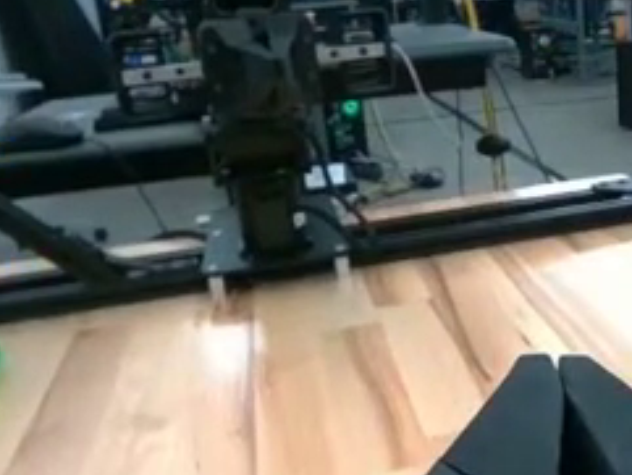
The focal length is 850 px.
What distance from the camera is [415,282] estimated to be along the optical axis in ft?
2.31

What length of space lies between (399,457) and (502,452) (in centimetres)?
39.3

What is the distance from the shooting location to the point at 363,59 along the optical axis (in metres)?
1.10

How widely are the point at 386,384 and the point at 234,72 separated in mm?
229

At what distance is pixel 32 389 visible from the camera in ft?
2.02

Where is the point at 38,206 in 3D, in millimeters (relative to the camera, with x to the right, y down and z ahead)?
(-354, -41, 1208)

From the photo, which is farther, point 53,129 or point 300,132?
point 53,129

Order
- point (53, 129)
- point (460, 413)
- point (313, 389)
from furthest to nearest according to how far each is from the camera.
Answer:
point (53, 129), point (313, 389), point (460, 413)

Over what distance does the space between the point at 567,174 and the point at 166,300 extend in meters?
3.49

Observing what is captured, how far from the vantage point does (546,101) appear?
5.44 m

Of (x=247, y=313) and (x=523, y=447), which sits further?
(x=247, y=313)

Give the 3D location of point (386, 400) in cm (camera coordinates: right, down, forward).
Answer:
(4.5, 9.9, 51.9)

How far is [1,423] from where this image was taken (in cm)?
57.2

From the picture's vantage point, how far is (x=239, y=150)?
28.74 inches

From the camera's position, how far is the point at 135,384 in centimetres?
59.9

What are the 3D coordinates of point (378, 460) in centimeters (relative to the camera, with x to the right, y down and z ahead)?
(3.5, 12.0, 45.7)

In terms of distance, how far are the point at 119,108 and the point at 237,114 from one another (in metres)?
0.53

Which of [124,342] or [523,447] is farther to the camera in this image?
[124,342]

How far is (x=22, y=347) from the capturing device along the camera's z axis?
2.275 ft

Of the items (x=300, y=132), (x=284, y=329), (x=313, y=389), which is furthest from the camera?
(x=300, y=132)

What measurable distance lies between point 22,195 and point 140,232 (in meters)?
0.15

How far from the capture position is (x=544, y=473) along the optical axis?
0.228ft

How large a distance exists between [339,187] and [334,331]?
22.3 centimetres
